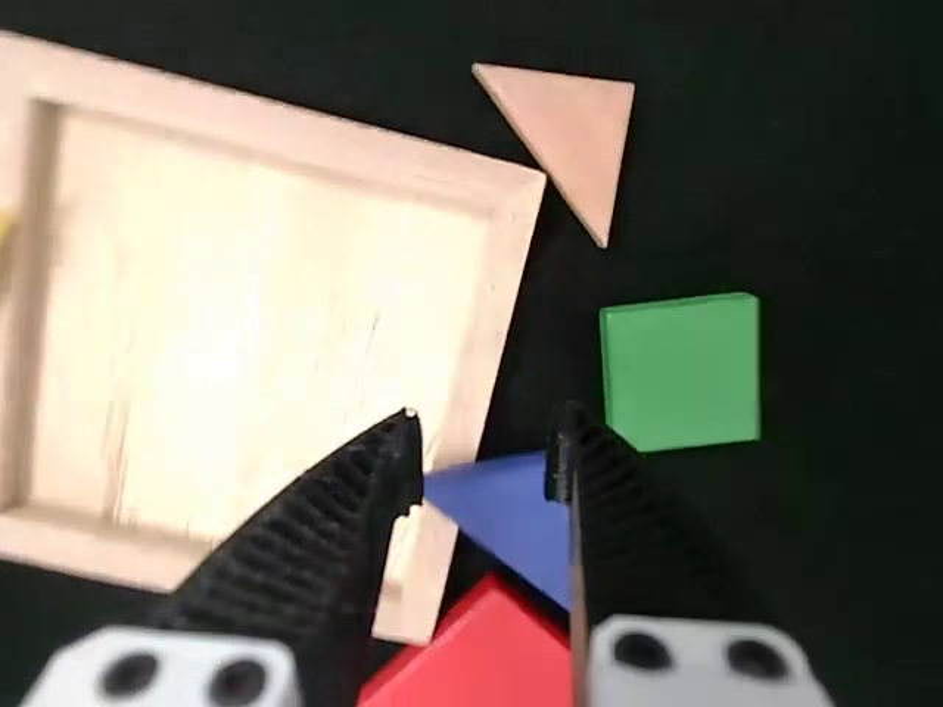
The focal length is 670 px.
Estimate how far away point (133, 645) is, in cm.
7.5
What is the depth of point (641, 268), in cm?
16.2
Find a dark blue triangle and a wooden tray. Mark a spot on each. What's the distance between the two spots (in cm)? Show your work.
Dark blue triangle: pixel (492, 497), depth ≈ 15.8 cm
Wooden tray: pixel (243, 276), depth ≈ 15.9 cm
Gap across the image ≈ 7.9 cm
Depth gap = 15.9 - 15.8 = 0.1 cm
Distance = √(gap across the image² + depth gap²) = √(7.9² + 0.1²) = 7.9 cm
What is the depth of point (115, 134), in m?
0.152
